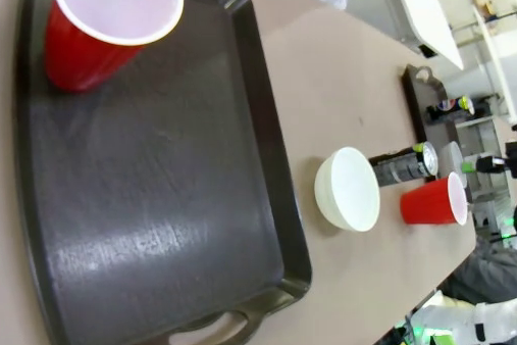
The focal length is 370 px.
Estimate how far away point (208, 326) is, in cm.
34.1
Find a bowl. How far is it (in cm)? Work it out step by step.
Location: (348, 197)
Edge pixels: (342, 148), (351, 229)
Size in the image = sqrt((351 - 342)^2 + (229 - 148)^2) = 81 px
Actual size: about 10.6 cm
Depth = focal length * actual size / size in the image = 370 * 10.6 / 81 = 48.4 cm
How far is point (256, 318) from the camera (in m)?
0.36
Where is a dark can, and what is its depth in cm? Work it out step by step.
Location: (411, 163)
Edge pixels: (400, 151), (409, 180)
Size in the image = sqrt((409 - 400)^2 + (180 - 151)^2) = 30 px
Actual size: about 4.7 cm
Depth = focal length * actual size / size in the image = 370 * 4.7 / 30 = 58.0 cm
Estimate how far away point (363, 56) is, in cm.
64.8
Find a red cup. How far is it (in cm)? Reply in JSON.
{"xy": [438, 202], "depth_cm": 59.8}
